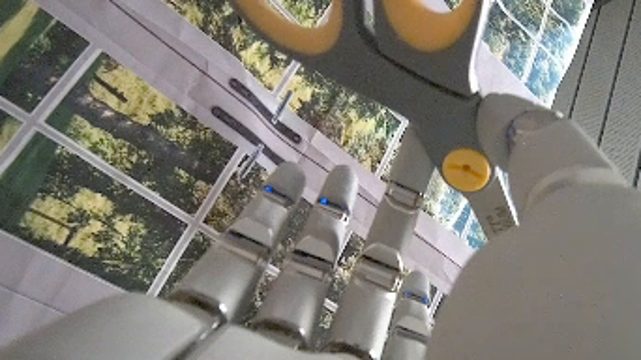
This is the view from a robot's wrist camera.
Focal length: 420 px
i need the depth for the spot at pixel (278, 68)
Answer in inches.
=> 28.0in
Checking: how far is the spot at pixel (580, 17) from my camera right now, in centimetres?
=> 104.0cm
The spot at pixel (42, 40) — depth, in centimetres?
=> 61.1cm
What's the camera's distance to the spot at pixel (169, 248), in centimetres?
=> 62.0cm
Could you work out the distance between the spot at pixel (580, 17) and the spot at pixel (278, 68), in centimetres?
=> 83.6cm
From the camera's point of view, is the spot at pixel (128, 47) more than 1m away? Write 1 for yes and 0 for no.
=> 0
